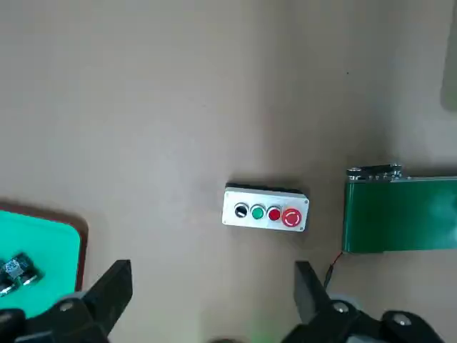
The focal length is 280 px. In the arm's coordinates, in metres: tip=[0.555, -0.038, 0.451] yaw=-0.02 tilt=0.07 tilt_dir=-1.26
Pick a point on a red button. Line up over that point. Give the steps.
Red button: pixel (290, 216)
Spot straight below the gripper: (224, 158)
Offset right in the image ≈ 0.129 m
Offset up in the image ≈ -0.103 m
Image right, in the arm's axes = (cos(yaw), sin(yaw)) = (cos(-0.02), sin(-0.02)) = (1.000, -0.020)
Image up, in the arm's axes = (-sin(yaw), cos(yaw)) = (0.020, 1.000)
Move = offset right · image right + offset up · image up = 0.129 · (1.000, -0.020) + (-0.103) · (0.020, 1.000) = (0.127, -0.106) m
Goal = tip + move = (0.555, -0.038) + (0.127, -0.106) = (0.682, -0.144) m
Length of the move = √(0.127² + (-0.106)²) = 0.165 m
Lined up to begin with (within 0.02 m)? 0.165 ≥ 0.02, so no
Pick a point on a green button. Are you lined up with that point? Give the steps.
Green button: pixel (258, 212)
Spot straight below the gripper: (224, 158)
Offset right in the image ≈ 0.066 m
Offset up in the image ≈ -0.098 m
Image right, in the arm's axes = (cos(yaw), sin(yaw)) = (cos(-0.02), sin(-0.02)) = (1.000, -0.020)
Image up, in the arm's axes = (-sin(yaw), cos(yaw)) = (0.020, 1.000)
Move = offset right · image right + offset up · image up = 0.066 · (1.000, -0.020) + (-0.098) · (0.020, 1.000) = (0.064, -0.099) m
Goal = tip + move = (0.555, -0.038) + (0.064, -0.099) = (0.619, -0.137) m
Length of the move = √(0.064² + (-0.099)²) = 0.118 m
Lined up (within 0.02 m)? 0.118 ≥ 0.02, so no
